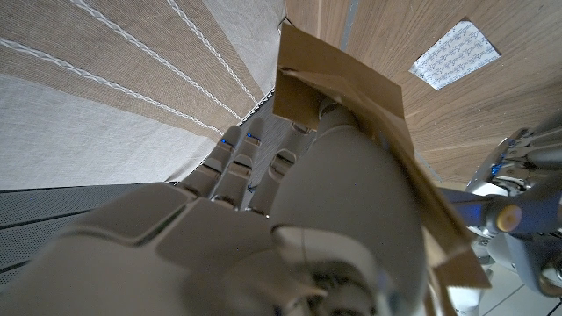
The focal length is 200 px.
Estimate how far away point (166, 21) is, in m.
0.421
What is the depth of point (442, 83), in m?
0.347
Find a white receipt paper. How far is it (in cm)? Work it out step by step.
Pixel: (455, 53)
Edge pixels: (437, 42), (465, 75)
Span in pixels = sqrt((465 - 437)^2 + (75 - 42)^2) = 43 px
Actual span ≈ 6.3 cm
Depth = focal length * actual span / span in pixels = 200 * 6.3 / 43 = 29.3 cm
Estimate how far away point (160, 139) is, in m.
0.678
